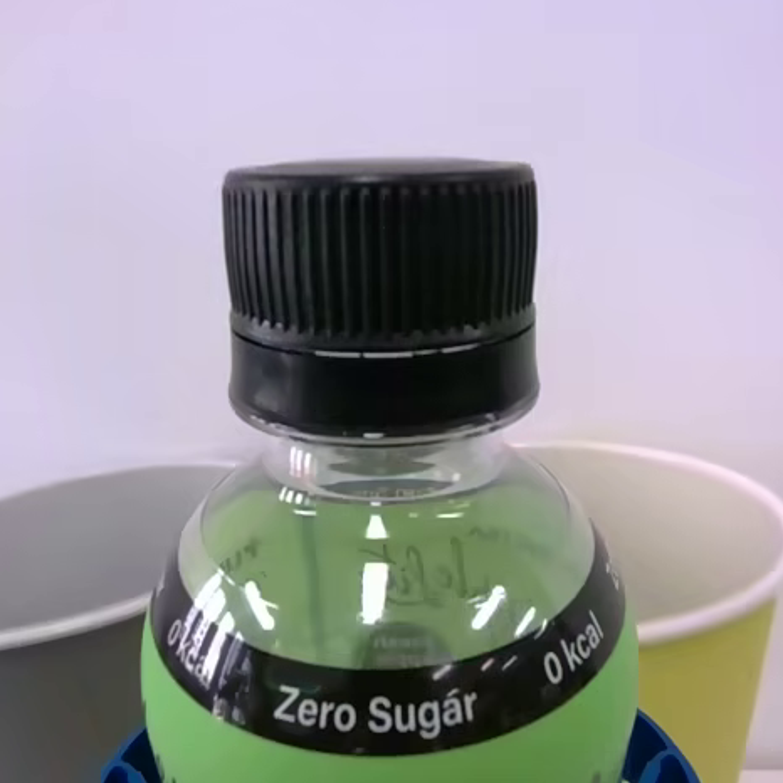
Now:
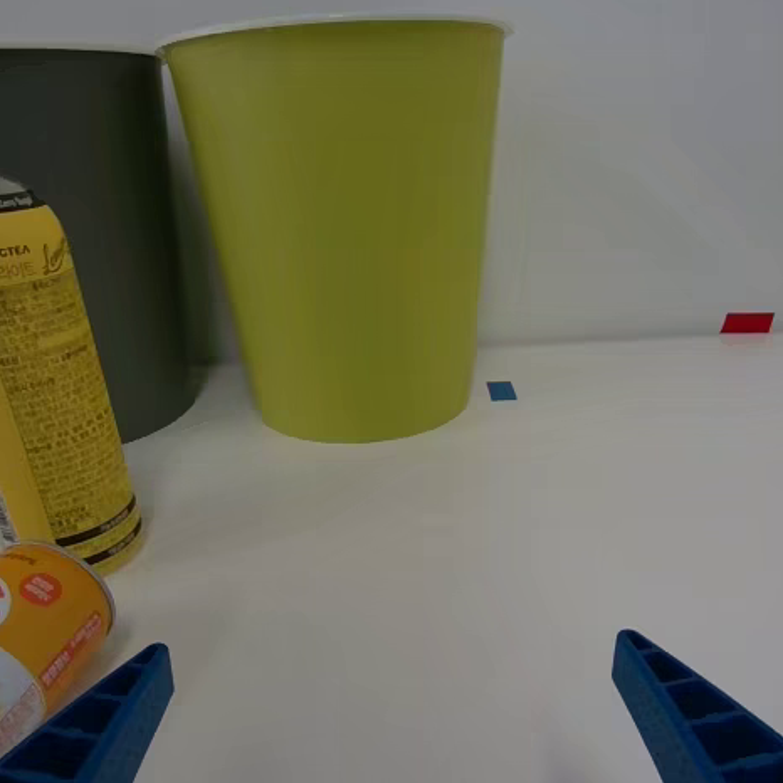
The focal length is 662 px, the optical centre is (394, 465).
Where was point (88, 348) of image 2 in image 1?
out of view
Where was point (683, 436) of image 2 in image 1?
out of view
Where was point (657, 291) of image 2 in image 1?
out of view
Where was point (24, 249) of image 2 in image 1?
out of view
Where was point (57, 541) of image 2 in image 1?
out of view
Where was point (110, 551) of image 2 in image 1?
out of view
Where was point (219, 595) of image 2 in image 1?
out of view
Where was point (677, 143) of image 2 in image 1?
out of view
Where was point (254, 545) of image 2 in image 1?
out of view
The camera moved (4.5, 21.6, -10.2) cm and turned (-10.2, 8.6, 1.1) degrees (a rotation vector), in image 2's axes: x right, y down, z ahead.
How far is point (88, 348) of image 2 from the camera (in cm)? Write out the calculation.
In image 1: out of view, so can't triangulate
Depth ≈ 28.0 cm
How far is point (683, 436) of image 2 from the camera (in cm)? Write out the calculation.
In image 1: out of view, so can't triangulate
Depth ≈ 41.6 cm
